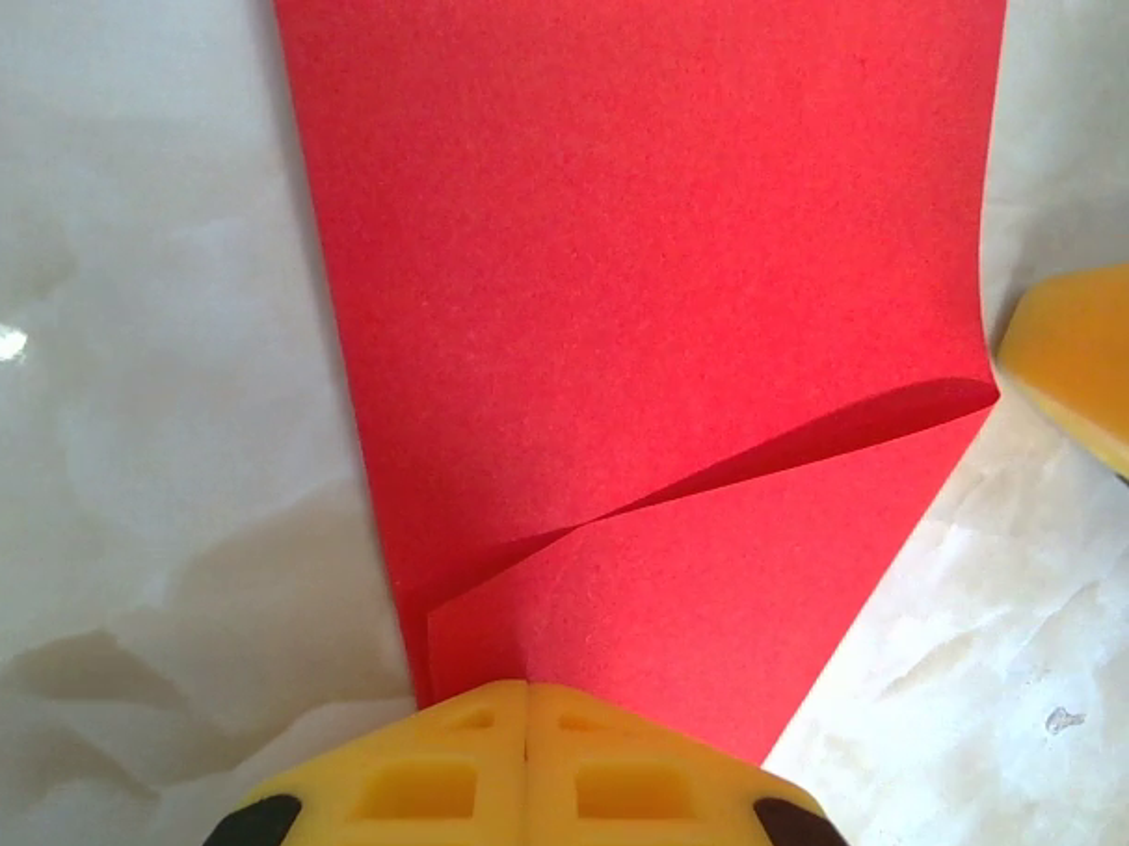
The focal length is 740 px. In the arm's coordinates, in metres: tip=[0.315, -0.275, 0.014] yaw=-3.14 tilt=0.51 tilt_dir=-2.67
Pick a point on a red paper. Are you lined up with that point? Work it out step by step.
Red paper: pixel (651, 242)
Going straight down, the gripper lands at: (524, 714)
Offset right in the picture ≈ 0.015 m
Offset up in the picture ≈ 0.059 m
Picture right, in the arm's axes = (cos(yaw), sin(yaw)) = (cos(-3.14), sin(-3.14)) = (-1.000, -0.002)
Picture up, in the arm's axes = (-sin(yaw), cos(yaw)) = (0.002, -1.000)
Move = offset right × picture right + offset up × picture up = 0.015 × (-1.000, -0.002) + 0.059 × (0.002, -1.000) = (-0.015, -0.059) m
Goal = tip + move = (0.315, -0.275) + (-0.015, -0.059) = (0.300, -0.334) m
Length of the move = √((-0.015)² + (-0.059)²) = 0.061 m
Lined up (within 0.02 m)? 0.061 ≥ 0.02, so no
